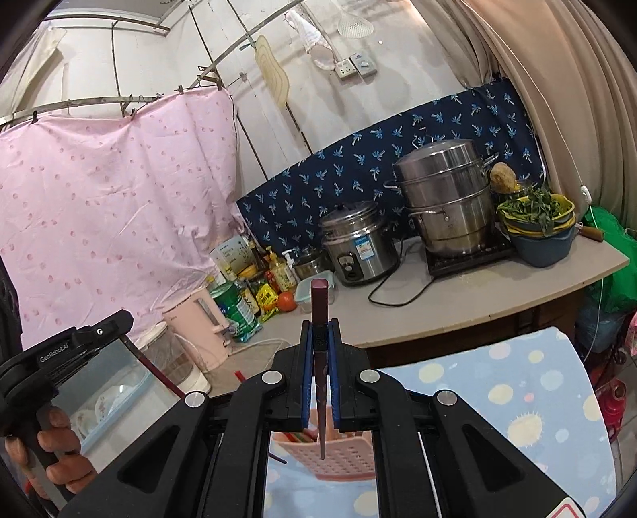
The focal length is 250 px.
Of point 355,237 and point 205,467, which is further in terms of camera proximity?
point 355,237

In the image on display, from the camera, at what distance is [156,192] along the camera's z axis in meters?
0.853

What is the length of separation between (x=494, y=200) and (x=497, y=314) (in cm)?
44.2

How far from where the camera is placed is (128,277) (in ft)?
2.163

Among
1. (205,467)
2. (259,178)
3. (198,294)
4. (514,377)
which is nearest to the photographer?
(205,467)

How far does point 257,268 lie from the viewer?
3.817 ft

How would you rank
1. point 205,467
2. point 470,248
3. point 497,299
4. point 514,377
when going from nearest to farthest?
point 205,467 < point 514,377 < point 497,299 < point 470,248

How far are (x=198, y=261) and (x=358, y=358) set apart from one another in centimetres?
106.2

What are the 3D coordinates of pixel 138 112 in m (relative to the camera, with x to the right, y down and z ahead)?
(-0.818, -0.675, 0.764)

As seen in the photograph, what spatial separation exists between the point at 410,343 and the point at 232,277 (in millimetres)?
726

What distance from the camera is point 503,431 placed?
8.88 inches

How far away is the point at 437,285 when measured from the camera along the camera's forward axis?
2.160 feet

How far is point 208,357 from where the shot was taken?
2.253 feet

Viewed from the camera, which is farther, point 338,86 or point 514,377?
point 338,86

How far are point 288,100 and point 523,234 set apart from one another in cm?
113.7

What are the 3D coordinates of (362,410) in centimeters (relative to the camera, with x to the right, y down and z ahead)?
(1.3, 4.6, 6.5)

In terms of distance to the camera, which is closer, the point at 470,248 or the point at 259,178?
the point at 470,248

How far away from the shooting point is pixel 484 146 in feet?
2.490

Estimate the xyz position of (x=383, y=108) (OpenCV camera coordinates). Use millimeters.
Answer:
(286, -671, 941)

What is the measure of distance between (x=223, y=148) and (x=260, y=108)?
0.948ft

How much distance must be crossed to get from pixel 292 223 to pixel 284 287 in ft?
1.084

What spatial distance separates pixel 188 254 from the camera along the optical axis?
94.8 cm

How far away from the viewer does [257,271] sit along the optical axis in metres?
1.153
